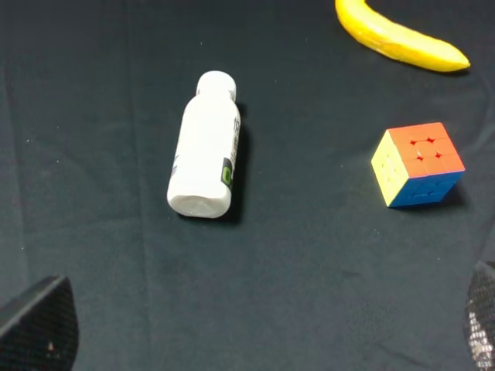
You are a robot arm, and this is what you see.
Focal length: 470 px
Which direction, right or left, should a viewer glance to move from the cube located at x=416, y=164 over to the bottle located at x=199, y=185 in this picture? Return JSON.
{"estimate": "left"}
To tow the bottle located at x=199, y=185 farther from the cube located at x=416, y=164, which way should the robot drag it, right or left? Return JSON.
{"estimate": "left"}
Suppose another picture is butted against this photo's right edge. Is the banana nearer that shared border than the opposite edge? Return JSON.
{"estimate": "yes"}
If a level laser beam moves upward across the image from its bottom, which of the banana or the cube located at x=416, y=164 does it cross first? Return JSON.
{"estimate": "the cube"}
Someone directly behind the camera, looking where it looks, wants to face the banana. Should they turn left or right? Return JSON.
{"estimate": "right"}
